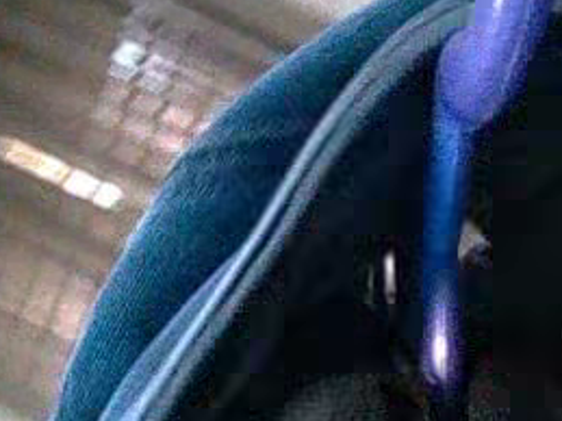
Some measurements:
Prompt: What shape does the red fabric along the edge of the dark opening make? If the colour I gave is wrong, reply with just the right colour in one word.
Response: Blue

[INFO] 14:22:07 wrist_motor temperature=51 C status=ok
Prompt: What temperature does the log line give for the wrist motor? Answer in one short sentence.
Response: The wrist motor temperature is 51 C.

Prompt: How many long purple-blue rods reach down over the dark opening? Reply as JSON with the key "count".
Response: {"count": 1}

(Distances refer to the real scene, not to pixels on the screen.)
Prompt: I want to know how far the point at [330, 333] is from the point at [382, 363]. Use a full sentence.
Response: distance from the point at [330, 333] to the point at [382, 363] is roughly 0.7 centimetres

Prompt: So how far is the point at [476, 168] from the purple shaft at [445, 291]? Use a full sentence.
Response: Taking depth into account, the point at [476, 168] and the purple shaft at [445, 291] are 1.2 centimetres apart.

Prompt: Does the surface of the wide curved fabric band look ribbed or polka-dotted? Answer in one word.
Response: Ribbed

